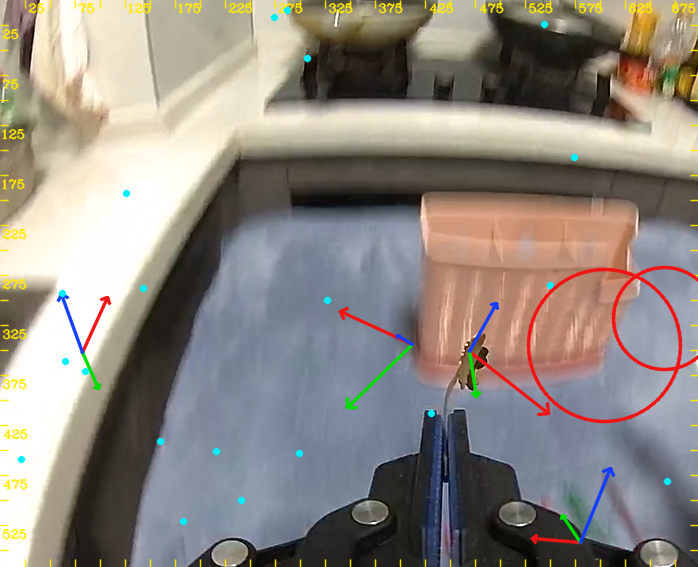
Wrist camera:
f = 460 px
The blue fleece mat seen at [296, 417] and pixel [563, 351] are 24.2 cm apart.
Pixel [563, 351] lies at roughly 36.7 cm from the camera.
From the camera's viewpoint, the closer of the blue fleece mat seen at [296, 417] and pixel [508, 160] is the blue fleece mat seen at [296, 417].
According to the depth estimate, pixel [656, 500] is 27.8 cm from the camera.
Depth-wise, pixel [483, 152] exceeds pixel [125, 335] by 29.5 cm.
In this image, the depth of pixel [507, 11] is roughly 79.3 cm.
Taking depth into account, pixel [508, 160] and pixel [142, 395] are 65.5 cm apart.
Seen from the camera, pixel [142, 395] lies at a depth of 46.2 cm.
